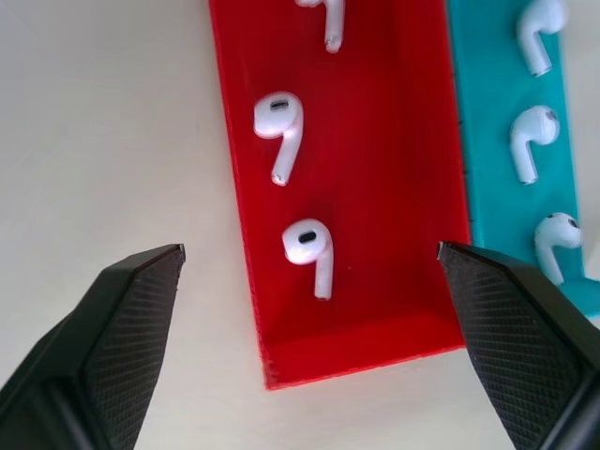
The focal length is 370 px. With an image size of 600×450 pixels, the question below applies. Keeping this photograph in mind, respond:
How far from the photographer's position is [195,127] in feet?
0.581

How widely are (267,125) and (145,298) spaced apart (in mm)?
114

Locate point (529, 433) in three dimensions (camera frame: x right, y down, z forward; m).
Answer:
(0.042, 0.037, 0.067)

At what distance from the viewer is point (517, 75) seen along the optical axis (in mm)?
197

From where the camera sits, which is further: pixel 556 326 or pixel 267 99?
pixel 267 99

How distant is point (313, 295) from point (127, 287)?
4.78 inches

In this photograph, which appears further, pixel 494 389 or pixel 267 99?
pixel 267 99

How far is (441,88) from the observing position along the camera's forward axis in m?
0.165

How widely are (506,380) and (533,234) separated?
154 mm

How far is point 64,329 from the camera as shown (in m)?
0.061

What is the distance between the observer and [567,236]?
7.65 inches

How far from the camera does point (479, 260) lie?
8.3 centimetres

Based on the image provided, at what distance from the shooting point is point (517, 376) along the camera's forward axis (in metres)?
0.069

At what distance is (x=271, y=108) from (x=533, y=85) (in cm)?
14.5

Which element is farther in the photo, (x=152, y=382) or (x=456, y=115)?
(x=456, y=115)

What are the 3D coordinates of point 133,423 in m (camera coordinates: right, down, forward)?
(-0.031, 0.038, 0.071)

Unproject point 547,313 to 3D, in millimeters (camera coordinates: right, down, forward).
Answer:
(43, 15, 63)

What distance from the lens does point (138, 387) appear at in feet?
0.239

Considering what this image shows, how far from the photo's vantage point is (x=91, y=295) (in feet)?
0.223

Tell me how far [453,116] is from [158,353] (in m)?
0.148

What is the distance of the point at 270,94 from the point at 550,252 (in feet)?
0.548
